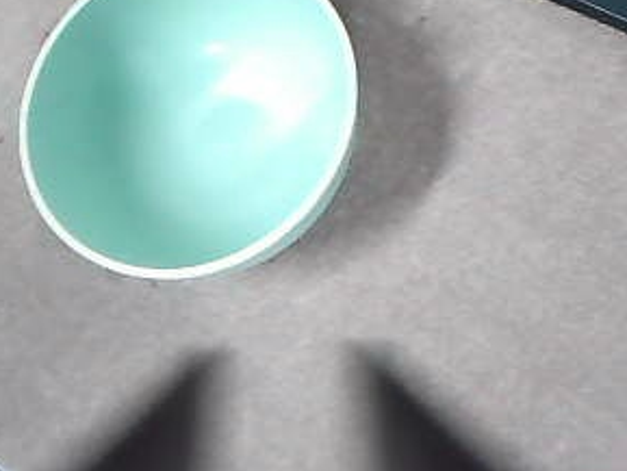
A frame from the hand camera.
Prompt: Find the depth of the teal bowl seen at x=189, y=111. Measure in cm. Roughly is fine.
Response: Around 38cm.

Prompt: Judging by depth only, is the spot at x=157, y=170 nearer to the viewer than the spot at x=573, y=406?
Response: No.

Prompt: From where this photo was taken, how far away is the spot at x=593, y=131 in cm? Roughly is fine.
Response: Around 34cm.

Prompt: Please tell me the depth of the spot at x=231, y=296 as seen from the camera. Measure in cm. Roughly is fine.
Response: Around 36cm.

